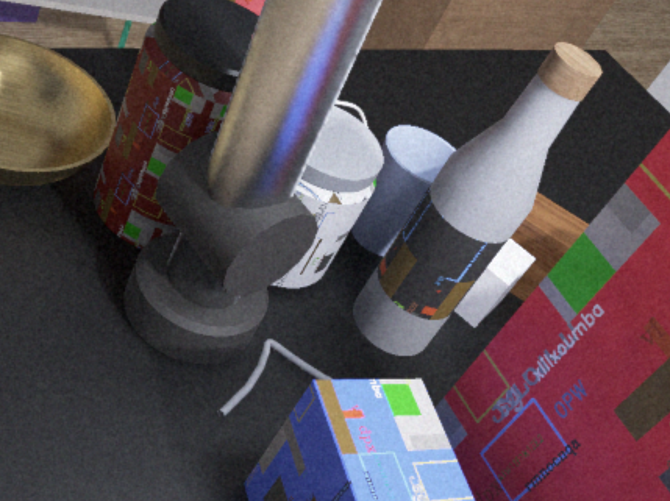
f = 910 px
(1) How far into the scene is the cup seen at (400, 184), counting from the camera?
Solution: roughly 64.7 cm
(2) What's the camera depth reading for the bowl seen at (0, 106)?
Solution: roughly 62.9 cm
(3) Check whether the surface at (175, 52) lies at a greater depth than the surface at (292, 111). Write 1 for yes and 0 for no.
Solution: 1
(4) Tell me how far into the scene the surface at (542, 408) sits, measured from the camera.
Solution: roughly 44.4 cm
